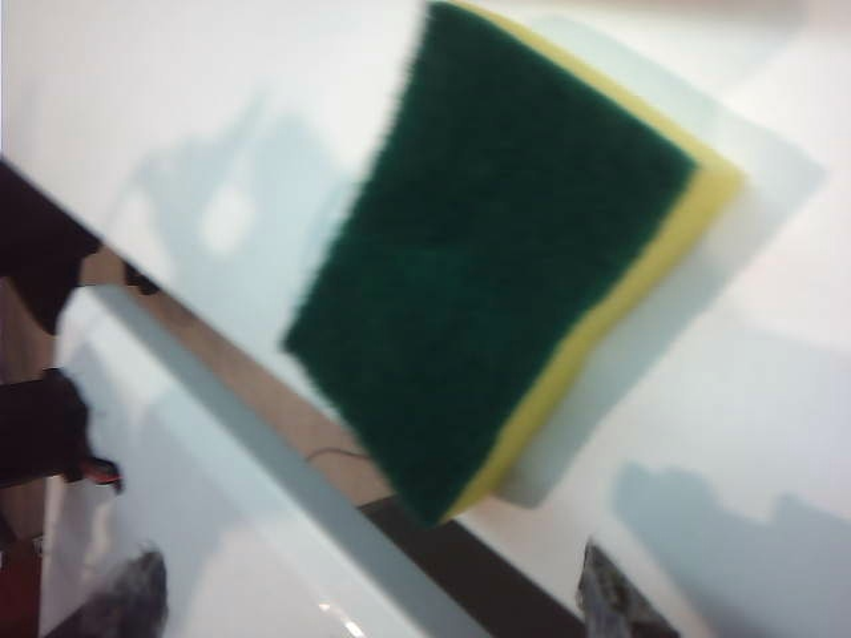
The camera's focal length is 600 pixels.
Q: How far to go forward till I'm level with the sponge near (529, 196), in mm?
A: Approx. 54 millimetres.
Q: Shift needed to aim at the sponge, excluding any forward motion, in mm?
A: 27 millimetres to the right / 39 millimetres up.
